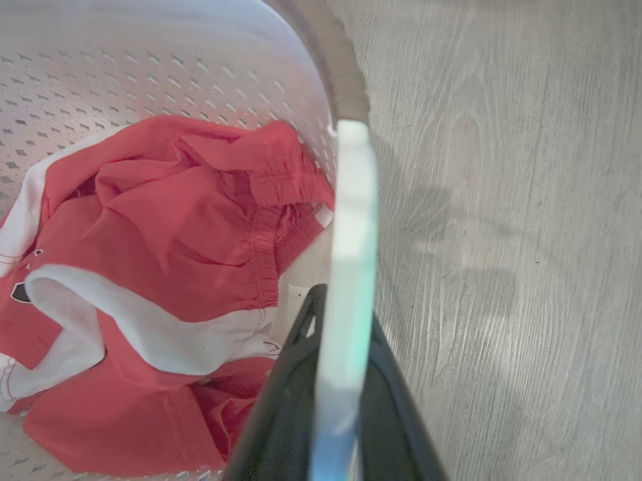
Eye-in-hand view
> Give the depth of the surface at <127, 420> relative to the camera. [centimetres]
~16.7 cm
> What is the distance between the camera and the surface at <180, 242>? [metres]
~0.178 m
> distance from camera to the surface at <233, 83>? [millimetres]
~163 mm
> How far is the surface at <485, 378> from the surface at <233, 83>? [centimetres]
~33.0 cm
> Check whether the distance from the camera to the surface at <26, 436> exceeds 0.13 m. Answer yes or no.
yes
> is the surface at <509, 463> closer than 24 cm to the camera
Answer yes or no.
no
